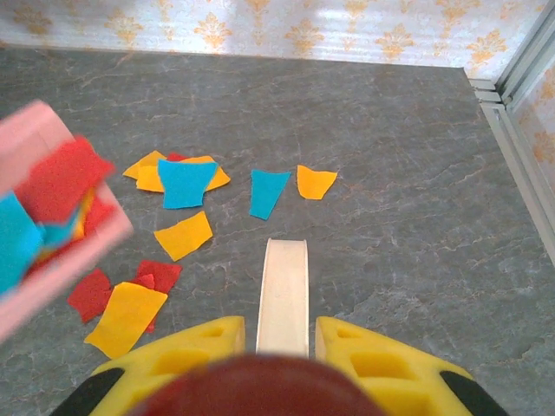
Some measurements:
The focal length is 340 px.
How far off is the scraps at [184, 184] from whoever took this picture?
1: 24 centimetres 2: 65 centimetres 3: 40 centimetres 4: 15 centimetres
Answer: 3: 40 centimetres
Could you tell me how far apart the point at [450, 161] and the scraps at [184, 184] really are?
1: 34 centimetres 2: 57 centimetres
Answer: 1: 34 centimetres
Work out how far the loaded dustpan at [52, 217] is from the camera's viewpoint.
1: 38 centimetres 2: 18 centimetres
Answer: 2: 18 centimetres
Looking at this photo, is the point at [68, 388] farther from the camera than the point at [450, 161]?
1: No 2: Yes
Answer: 1: No
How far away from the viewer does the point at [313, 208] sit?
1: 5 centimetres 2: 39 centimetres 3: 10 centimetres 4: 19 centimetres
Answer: 2: 39 centimetres
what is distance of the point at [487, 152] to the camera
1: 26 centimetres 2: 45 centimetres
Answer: 2: 45 centimetres
